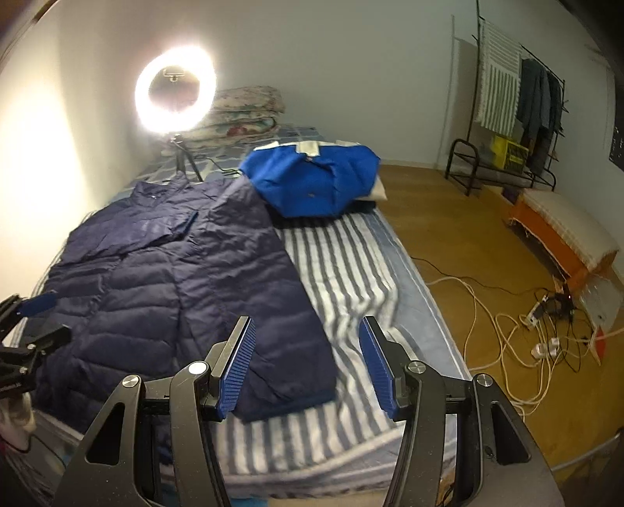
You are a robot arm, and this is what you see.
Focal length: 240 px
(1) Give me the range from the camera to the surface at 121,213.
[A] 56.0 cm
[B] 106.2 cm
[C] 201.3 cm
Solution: A
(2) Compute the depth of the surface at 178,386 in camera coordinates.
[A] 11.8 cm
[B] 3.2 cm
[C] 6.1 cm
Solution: C
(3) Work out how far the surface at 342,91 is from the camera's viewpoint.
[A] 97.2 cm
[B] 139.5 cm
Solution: B
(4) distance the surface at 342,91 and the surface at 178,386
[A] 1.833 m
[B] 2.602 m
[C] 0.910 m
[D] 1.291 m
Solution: A
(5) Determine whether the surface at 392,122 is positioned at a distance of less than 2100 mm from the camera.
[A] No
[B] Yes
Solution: B
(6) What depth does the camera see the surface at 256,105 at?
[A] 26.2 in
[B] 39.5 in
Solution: B
